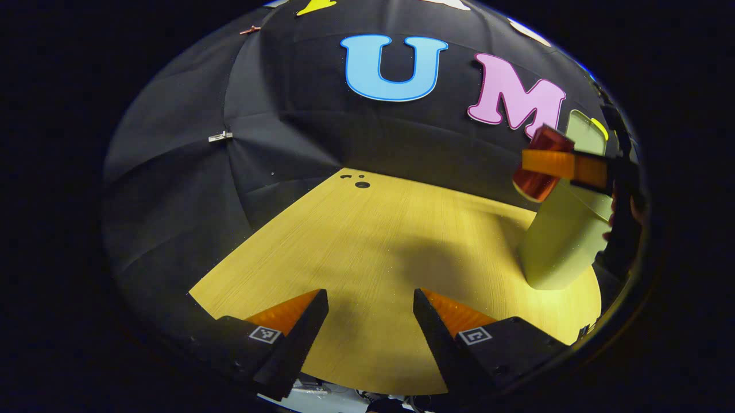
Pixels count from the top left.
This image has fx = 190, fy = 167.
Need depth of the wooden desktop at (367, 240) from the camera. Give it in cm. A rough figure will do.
Approximately 42cm.
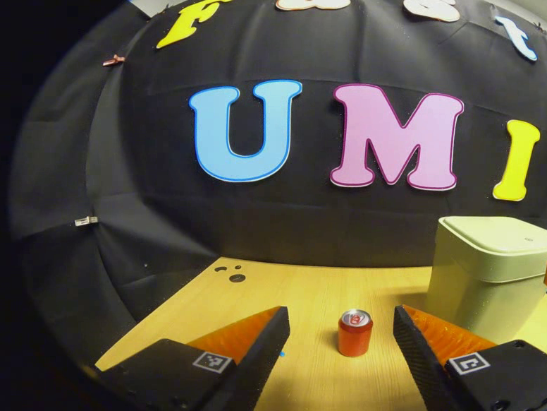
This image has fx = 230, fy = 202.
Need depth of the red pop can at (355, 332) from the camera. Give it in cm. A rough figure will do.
Approximately 30cm.
